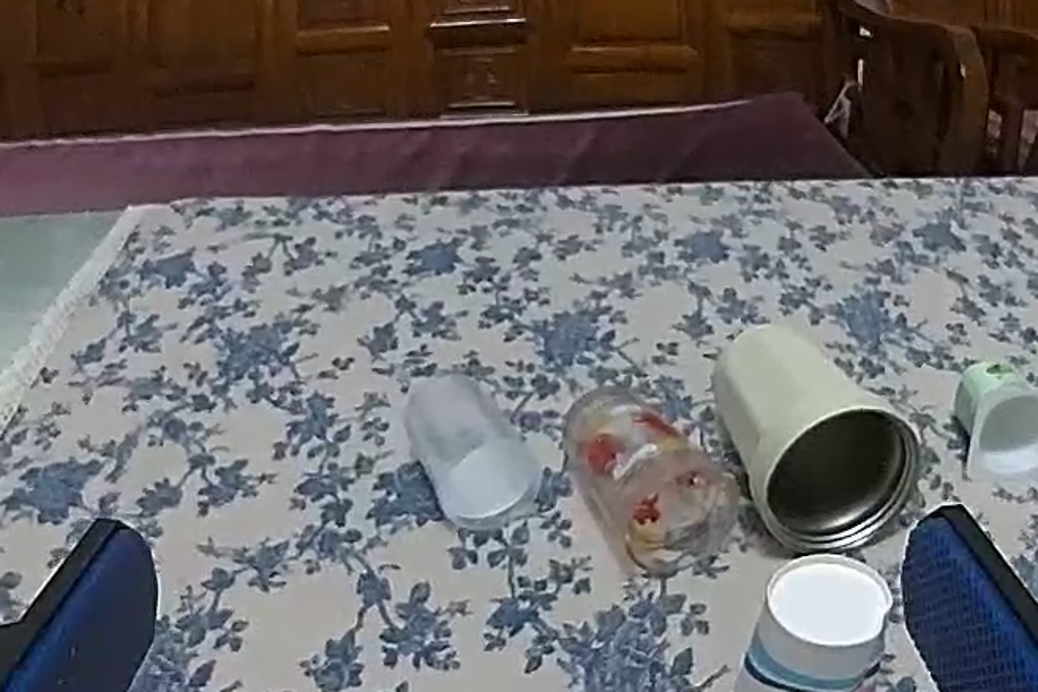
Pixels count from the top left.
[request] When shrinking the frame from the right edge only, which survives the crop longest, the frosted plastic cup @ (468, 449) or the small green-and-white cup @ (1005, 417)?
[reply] the frosted plastic cup
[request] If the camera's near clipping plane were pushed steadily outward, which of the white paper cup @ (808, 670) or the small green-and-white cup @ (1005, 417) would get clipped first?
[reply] the white paper cup
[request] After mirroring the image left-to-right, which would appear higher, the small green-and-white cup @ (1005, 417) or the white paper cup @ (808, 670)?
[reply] the small green-and-white cup
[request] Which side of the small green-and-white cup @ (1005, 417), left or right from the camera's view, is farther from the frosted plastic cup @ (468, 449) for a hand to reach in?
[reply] right
